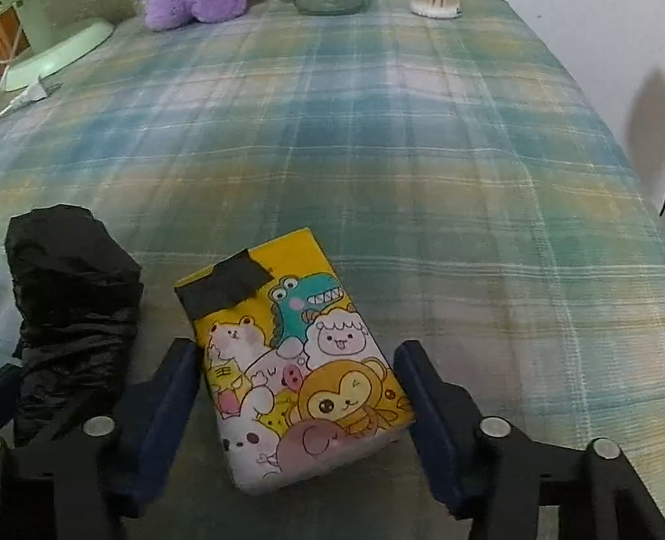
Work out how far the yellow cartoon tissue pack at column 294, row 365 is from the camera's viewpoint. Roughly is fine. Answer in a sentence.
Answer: Its depth is about 11 cm.
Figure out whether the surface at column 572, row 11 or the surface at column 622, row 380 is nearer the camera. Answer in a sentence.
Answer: The surface at column 622, row 380 is nearer.
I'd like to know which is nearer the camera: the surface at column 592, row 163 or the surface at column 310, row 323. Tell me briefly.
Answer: The surface at column 310, row 323, it seems.
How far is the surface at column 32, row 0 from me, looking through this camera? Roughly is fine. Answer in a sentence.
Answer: That's 31 cm.
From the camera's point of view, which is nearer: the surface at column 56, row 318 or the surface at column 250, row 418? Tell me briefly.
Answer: Looks like the surface at column 250, row 418.
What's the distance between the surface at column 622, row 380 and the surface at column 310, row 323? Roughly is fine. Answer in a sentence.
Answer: It comes to 12 cm.
